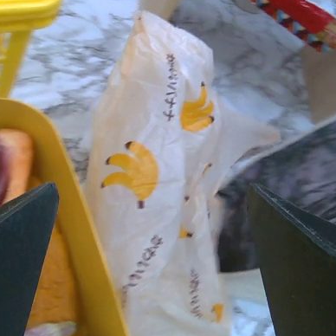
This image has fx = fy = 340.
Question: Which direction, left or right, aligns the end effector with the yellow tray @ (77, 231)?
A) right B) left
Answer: B

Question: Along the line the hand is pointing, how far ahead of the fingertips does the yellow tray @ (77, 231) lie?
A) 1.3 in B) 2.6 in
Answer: B

